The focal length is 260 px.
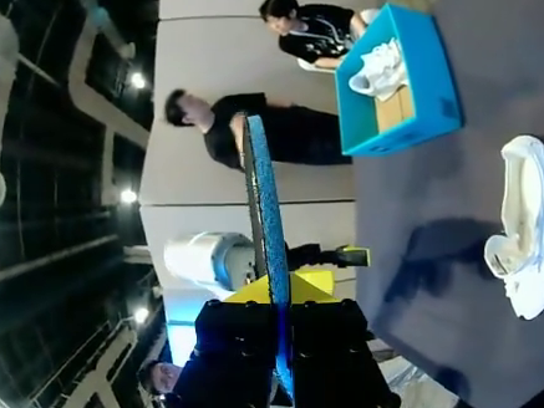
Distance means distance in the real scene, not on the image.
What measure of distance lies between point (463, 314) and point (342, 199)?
1.414 meters

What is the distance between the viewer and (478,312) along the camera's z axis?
38.9 centimetres

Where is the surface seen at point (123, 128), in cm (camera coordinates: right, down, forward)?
(-312.9, -150.1, 471.0)

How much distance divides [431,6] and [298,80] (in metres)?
1.542

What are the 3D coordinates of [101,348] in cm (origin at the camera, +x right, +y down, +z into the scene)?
(-356.5, 313.2, 401.8)

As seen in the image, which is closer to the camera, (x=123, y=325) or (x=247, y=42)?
(x=247, y=42)

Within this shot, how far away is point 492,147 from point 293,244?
5.240 feet

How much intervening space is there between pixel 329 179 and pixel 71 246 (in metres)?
4.455

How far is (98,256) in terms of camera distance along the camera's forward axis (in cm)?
439.6

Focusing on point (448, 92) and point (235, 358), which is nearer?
point (235, 358)

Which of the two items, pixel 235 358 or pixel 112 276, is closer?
pixel 235 358

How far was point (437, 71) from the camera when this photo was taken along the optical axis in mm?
428

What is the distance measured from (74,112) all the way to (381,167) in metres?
4.635

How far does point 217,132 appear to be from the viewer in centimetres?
154.7

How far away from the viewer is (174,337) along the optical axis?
180.5 cm

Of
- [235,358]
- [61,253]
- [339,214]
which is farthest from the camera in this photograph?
[61,253]

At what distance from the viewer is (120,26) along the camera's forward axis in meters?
3.467

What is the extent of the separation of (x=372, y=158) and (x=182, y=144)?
1.392 metres

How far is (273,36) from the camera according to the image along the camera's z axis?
1.730m

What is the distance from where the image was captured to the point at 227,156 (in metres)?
1.574

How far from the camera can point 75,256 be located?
145.67 inches

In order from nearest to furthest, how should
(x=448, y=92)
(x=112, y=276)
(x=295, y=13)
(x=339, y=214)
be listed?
(x=448, y=92) < (x=295, y=13) < (x=339, y=214) < (x=112, y=276)

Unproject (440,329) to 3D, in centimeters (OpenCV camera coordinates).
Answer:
(41.2, 32.7, 50.5)
